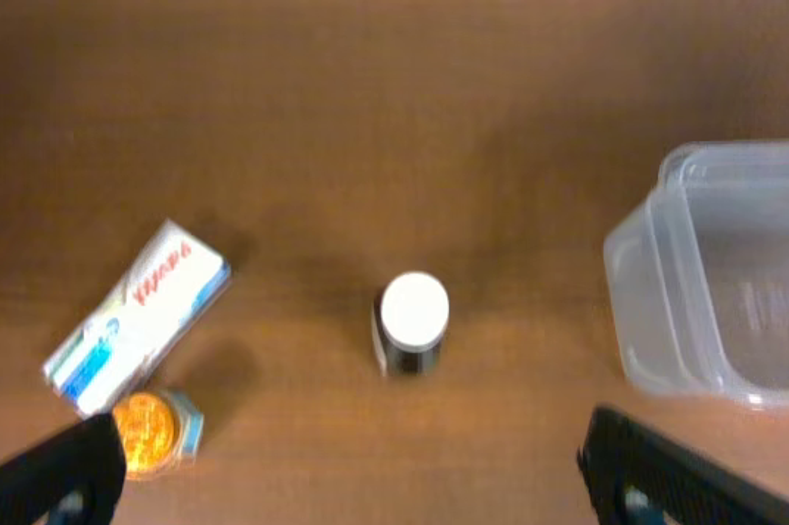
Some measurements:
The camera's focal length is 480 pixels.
Along the direction of approach, how far does the container at pixel 717,249 lie ahead of the tips?
0.239 m
Give the horizontal offset in the image from the fingertips to the container at pixel 717,249.
Right by 0.256 m
